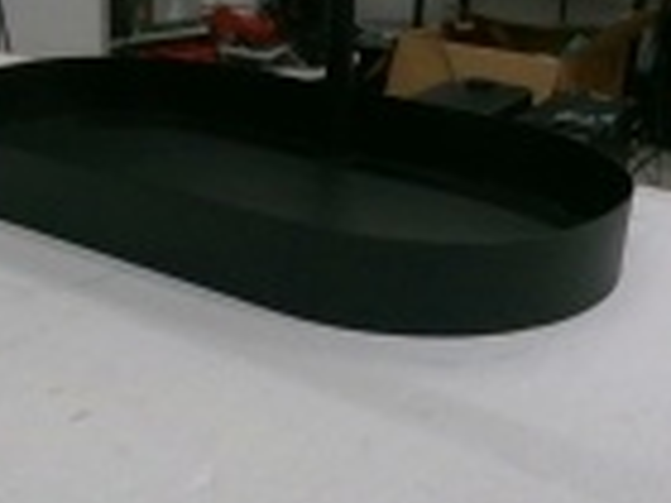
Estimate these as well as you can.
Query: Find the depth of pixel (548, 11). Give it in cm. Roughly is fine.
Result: 321 centimeters.
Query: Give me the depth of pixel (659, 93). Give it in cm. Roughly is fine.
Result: 264 centimeters.
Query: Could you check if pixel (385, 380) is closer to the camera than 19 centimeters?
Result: No.
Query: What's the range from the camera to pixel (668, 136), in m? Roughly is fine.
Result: 2.68 meters.
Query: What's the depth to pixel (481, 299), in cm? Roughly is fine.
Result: 30 centimeters.
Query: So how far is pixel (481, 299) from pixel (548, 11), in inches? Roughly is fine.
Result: 121 inches.
